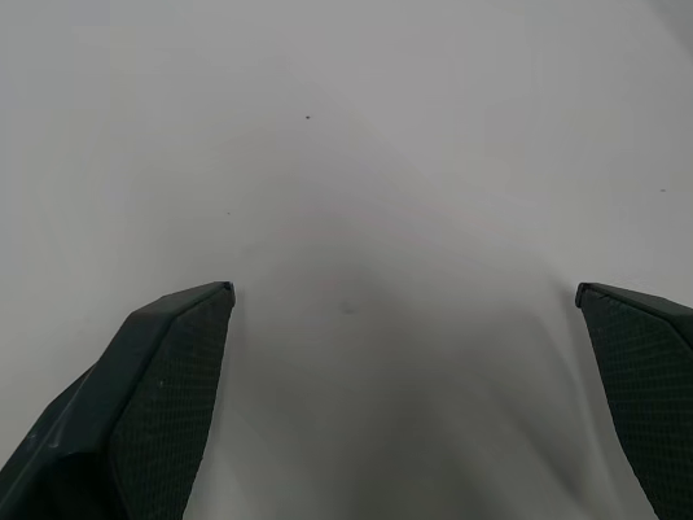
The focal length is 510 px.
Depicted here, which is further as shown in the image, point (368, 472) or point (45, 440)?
point (368, 472)

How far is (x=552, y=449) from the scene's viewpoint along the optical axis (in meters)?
0.095

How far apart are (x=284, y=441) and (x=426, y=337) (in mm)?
35

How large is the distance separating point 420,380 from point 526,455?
24 mm

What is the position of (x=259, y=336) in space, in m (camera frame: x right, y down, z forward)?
(-0.018, 0.016, 0.105)

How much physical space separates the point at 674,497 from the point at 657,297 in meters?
0.032

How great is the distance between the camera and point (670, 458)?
0.226ft

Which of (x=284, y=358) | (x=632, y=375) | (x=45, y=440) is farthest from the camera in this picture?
(x=284, y=358)

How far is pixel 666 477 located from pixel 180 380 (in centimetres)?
7.0

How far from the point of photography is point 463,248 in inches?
4.57

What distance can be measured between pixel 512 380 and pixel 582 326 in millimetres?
21

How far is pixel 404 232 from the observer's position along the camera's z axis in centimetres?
11.9

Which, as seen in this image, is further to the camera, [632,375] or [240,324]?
[240,324]

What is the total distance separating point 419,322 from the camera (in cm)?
10.7

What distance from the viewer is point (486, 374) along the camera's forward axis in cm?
10.2

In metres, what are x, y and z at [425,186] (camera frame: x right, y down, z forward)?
(0.019, -0.018, 0.126)

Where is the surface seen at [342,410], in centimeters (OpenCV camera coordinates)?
(-0.1, 2.9, 9.8)

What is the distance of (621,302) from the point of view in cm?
8.6

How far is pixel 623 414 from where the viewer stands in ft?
0.270

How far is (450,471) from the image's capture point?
0.304 feet

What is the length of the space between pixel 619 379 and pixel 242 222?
83 mm

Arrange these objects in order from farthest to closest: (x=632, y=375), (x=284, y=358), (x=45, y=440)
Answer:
(x=284, y=358) → (x=632, y=375) → (x=45, y=440)
